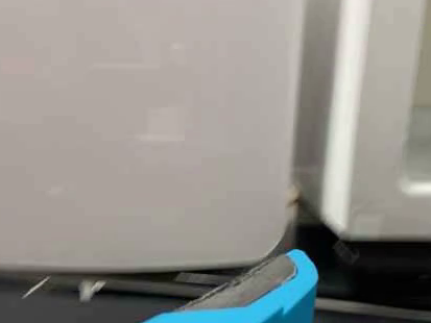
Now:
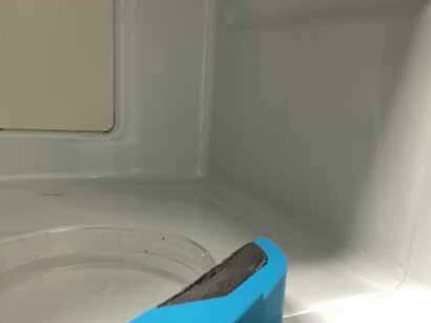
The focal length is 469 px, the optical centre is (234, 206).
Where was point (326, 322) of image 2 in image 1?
out of view
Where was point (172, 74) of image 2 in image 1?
out of view
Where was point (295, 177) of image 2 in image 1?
out of view
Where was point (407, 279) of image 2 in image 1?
out of view
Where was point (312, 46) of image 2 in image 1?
out of view
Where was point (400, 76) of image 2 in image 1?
out of view
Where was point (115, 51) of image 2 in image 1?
out of view
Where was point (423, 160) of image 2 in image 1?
out of view
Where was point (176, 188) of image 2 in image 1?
out of view
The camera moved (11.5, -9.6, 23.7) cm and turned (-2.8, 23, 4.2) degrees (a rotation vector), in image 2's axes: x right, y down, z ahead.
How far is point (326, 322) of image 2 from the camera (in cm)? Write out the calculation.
In image 1: out of view, so can't triangulate
Estimated depth ≈ 19.5 cm
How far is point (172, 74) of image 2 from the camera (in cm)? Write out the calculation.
In image 1: out of view, so can't triangulate
Estimated depth ≈ 38.0 cm
